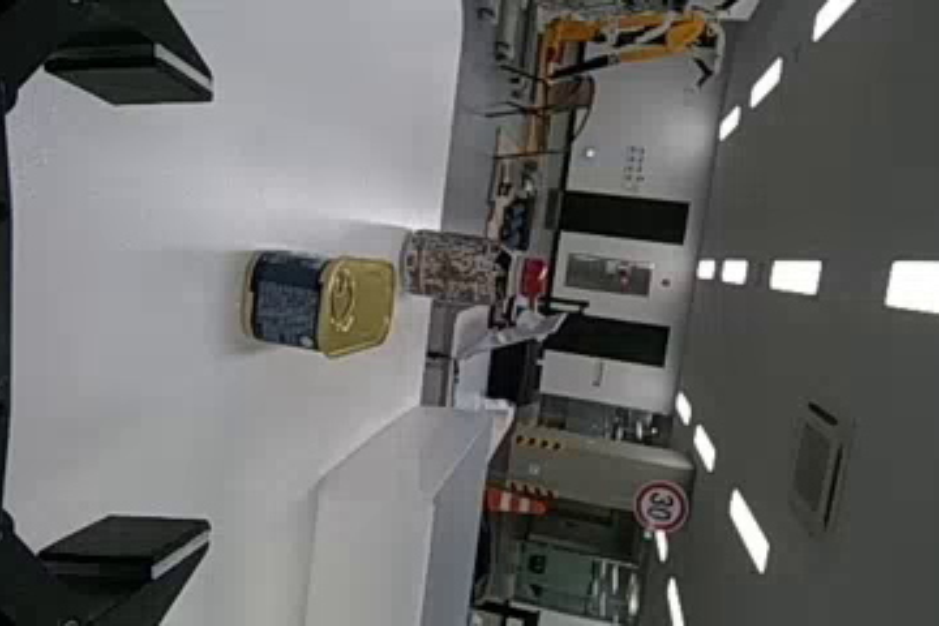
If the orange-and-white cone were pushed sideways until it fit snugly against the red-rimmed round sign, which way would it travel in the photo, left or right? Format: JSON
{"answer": "right"}
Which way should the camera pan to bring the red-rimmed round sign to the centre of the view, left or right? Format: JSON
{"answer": "right"}
